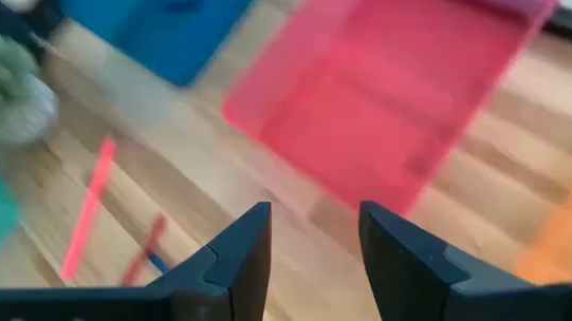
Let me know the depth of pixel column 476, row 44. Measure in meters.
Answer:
0.334 meters.
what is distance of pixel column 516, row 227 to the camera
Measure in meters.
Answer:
0.280 meters.
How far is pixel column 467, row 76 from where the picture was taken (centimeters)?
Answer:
32.7 centimeters.
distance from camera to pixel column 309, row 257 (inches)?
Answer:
12.4 inches.
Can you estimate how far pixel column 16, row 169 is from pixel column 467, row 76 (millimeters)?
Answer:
546 millimeters.
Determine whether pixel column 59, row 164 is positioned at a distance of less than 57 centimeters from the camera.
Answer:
Yep.
